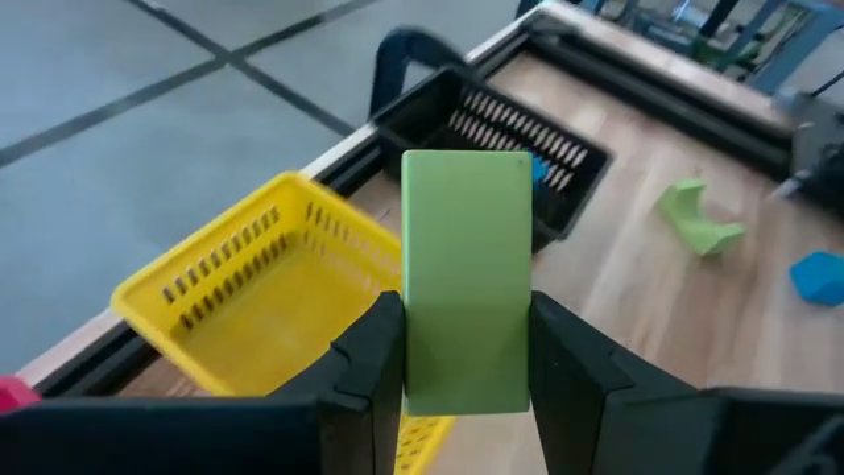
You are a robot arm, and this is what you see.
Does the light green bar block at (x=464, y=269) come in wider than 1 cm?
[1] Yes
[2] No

1

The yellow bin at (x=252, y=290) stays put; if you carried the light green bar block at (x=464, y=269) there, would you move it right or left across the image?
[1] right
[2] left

2

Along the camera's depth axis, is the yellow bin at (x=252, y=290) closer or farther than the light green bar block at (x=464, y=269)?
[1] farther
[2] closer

1

